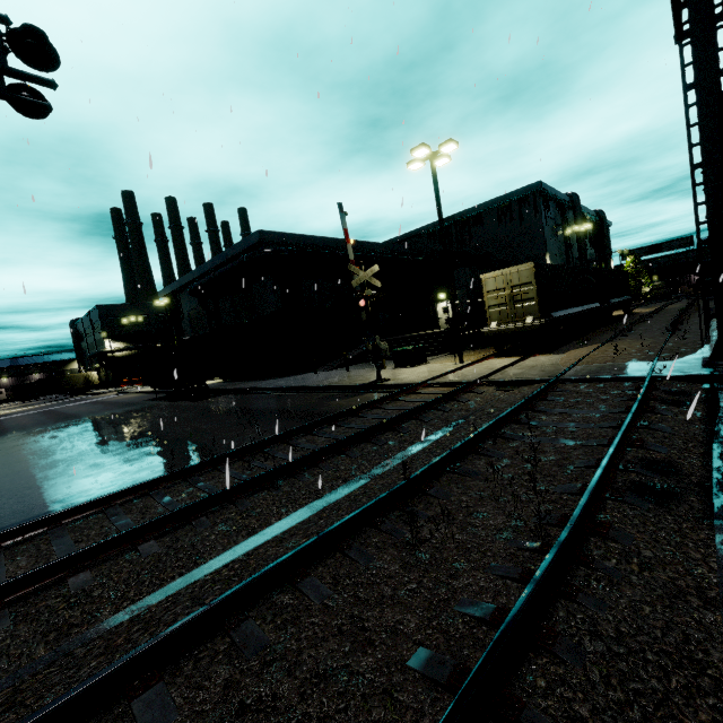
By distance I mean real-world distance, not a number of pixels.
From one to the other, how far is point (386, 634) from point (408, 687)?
462 millimetres

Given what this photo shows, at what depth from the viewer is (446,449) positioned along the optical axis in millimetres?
6629

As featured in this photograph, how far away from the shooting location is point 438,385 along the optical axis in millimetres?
13047

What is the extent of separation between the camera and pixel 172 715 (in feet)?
7.89

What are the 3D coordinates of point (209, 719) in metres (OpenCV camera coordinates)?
(-0.99, 2.33, 2.36)

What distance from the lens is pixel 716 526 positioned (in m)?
3.54

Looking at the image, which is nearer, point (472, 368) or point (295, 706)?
point (295, 706)

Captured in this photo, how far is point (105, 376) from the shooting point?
229ft

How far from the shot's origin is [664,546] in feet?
10.9

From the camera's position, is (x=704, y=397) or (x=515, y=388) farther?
(x=515, y=388)

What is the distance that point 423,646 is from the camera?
2.64 meters

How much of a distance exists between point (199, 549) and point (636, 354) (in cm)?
1354

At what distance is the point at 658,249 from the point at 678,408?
83905mm

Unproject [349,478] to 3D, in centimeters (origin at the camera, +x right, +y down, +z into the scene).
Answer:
(-20, 202, 623)

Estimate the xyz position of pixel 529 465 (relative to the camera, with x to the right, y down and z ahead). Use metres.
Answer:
(2.50, 1.56, 5.38)

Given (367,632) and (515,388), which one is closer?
(367,632)

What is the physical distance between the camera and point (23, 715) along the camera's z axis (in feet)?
8.55

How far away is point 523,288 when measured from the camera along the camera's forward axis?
16.8 metres

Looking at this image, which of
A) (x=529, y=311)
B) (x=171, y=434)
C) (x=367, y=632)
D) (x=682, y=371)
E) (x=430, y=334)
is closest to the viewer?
(x=367, y=632)

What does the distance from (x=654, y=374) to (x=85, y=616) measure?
11522 millimetres

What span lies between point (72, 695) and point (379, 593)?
225 cm

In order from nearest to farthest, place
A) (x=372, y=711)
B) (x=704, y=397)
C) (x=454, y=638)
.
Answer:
(x=372, y=711), (x=454, y=638), (x=704, y=397)

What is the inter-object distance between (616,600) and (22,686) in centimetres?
482
